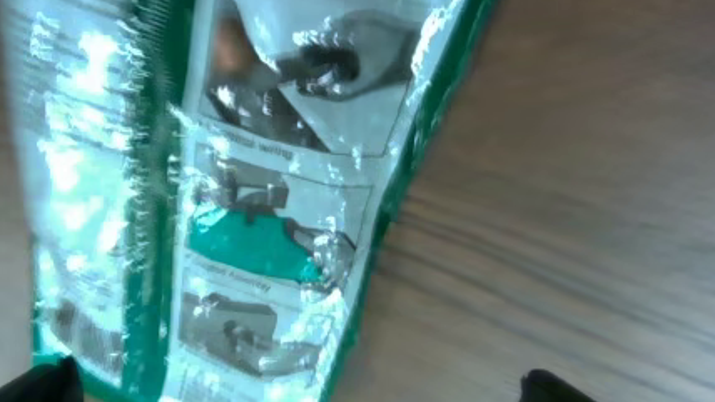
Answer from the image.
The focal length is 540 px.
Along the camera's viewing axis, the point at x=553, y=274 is 16 cm out.
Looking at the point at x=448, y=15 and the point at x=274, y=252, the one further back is the point at x=274, y=252.
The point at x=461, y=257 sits 16 cm from the camera.
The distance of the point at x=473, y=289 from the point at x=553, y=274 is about 2 cm.
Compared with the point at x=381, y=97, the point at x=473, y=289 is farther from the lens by 3 cm.
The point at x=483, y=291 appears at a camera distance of 17 cm.
